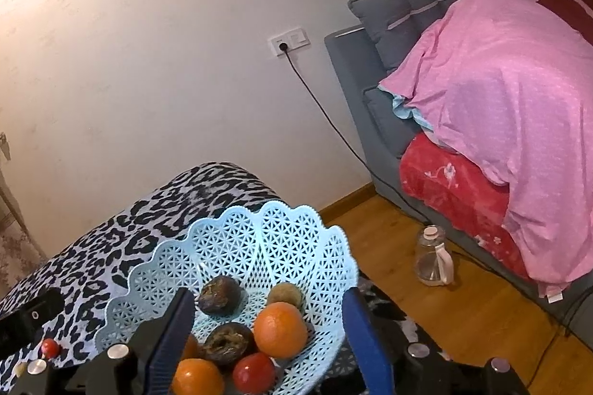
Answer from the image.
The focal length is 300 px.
The breadth of the orange fruit at (281, 334) is about 0.034 m.
The distance of the red tomato at (254, 373) from the light blue fruit basket at (278, 243) is about 0.122 m.
In this photo, of the orange fruit at (281, 334) and the light blue fruit basket at (278, 243), the more distant one is the light blue fruit basket.
